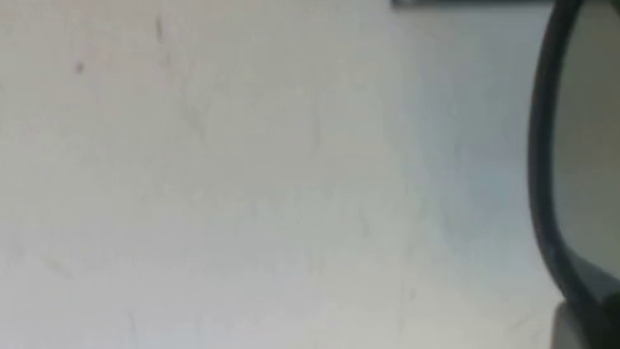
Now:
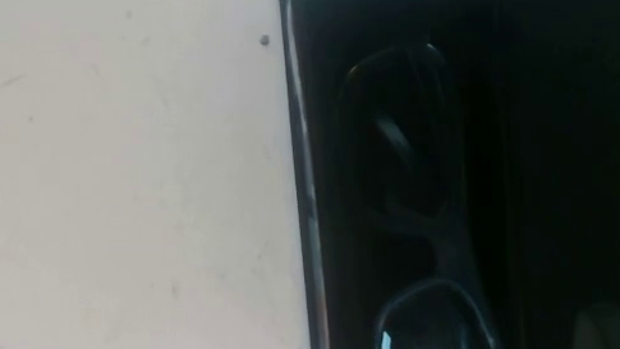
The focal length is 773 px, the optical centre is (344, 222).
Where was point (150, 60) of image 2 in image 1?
out of view
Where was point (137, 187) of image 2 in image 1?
out of view
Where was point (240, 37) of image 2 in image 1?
out of view
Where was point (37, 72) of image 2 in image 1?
out of view
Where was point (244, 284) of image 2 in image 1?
out of view
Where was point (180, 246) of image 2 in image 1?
out of view
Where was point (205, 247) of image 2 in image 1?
out of view
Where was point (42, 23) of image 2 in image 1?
out of view
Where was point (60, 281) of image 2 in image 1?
out of view
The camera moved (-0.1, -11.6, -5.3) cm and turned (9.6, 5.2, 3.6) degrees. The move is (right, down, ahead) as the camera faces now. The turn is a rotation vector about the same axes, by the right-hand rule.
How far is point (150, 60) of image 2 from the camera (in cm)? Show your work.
Match in image 1: out of view, so can't triangulate
Depth by eye ≈ 26.7 cm
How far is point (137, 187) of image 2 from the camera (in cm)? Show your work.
Match in image 1: out of view, so can't triangulate
Depth by eye ≈ 26.8 cm
